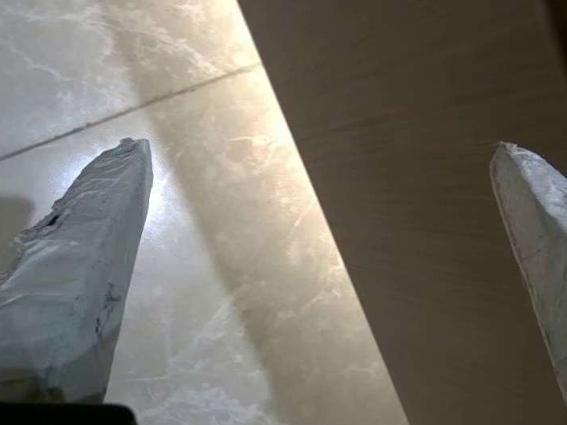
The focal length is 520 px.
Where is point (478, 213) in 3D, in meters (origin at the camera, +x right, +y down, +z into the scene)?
(0.109, 0.000, 0.288)

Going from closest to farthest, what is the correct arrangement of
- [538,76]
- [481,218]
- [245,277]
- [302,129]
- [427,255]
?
[538,76], [481,218], [427,255], [302,129], [245,277]

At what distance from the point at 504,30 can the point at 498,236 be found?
0.369 ft

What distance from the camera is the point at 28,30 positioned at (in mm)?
544

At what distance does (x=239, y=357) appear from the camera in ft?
2.122

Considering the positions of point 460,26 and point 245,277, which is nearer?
point 460,26

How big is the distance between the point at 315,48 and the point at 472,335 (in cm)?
22.2

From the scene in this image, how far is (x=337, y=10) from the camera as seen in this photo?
1.032 ft

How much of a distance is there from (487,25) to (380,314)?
0.283 meters

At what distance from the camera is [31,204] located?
55.0 centimetres

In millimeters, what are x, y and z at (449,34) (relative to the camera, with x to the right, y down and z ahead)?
(81, -87, 247)

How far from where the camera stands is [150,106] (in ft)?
1.958

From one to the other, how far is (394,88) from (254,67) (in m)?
0.379

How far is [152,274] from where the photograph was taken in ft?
1.977

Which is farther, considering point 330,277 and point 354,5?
point 330,277

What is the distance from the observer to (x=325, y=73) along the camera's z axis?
35.8cm

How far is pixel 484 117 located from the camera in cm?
25.2

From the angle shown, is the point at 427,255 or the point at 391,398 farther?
the point at 391,398

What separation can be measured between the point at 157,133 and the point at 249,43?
0.165m

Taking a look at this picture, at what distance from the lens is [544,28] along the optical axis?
8.10 inches

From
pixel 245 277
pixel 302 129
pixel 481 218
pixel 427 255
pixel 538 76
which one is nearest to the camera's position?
pixel 538 76

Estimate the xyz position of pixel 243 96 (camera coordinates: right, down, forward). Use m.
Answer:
(-0.050, -0.146, 0.641)

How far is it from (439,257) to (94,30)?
1.496ft
